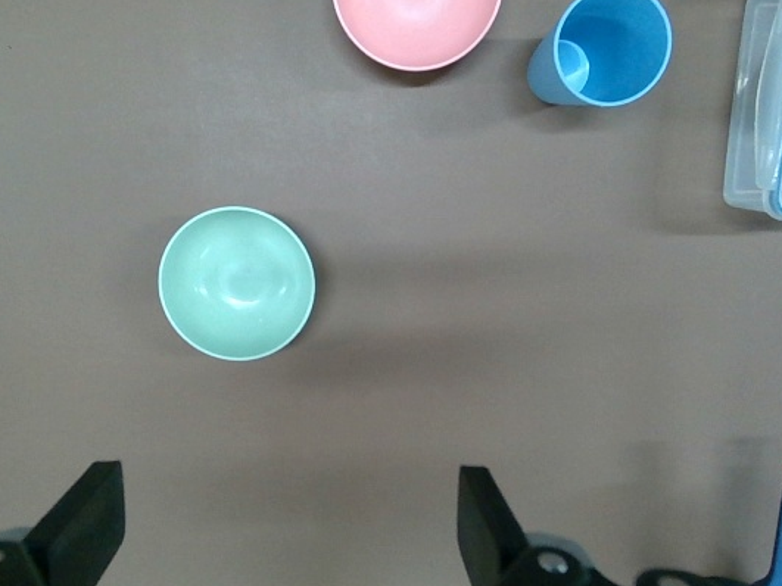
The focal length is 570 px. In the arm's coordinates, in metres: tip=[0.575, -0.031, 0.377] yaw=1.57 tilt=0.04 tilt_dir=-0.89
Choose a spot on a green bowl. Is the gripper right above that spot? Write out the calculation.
Green bowl: pixel (236, 271)
Where the gripper would land: (329, 277)
Gap right in the image ≈ -0.087 m
Gap up in the image ≈ 0.008 m
Image right, in the arm's axes = (cos(yaw), sin(yaw)) = (cos(1.57), sin(1.57)) = (0.001, 1.000)
Image up, in the arm's axes = (-sin(yaw), cos(yaw)) = (-1.000, 0.001)
Move = gap right · image right + gap up · image up = -0.087 · (0.001, 1.000) + 0.008 · (-1.000, 0.001) = (-0.008, -0.087) m
Target = tip + move = (0.575, -0.031) + (-0.008, -0.087) = (0.567, -0.118) m
Length of the move = √((-0.008)² + (-0.087)²) = 0.087 m
Lined up (within 0.02 m)? 0.087 ≥ 0.02, so no
